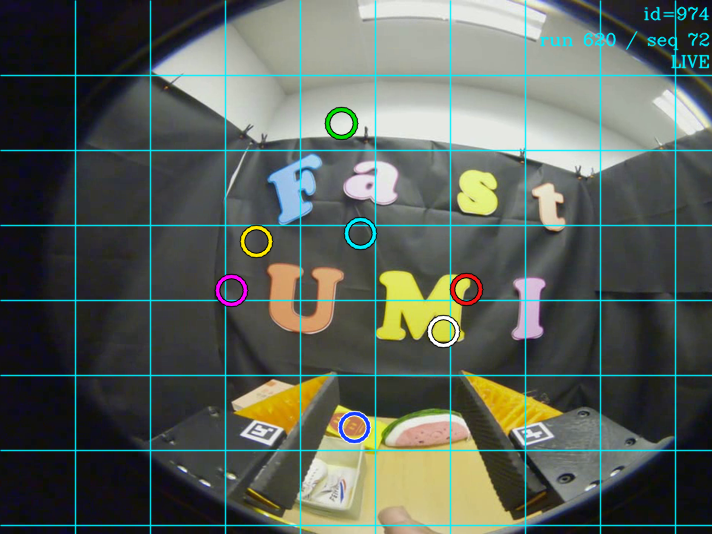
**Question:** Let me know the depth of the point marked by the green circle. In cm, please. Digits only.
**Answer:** 151.8

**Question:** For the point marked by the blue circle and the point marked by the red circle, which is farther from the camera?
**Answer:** point marked by the red circle

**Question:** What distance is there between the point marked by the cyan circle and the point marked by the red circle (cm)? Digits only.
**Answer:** 57.5

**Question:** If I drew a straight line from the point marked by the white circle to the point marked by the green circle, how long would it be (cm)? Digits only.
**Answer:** 176.1

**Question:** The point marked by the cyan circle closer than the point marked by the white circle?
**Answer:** Nope

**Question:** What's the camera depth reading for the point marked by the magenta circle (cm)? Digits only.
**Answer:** 111.6

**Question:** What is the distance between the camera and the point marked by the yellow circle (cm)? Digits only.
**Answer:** 122.9

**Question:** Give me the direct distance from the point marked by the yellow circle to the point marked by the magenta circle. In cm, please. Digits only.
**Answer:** 32.8

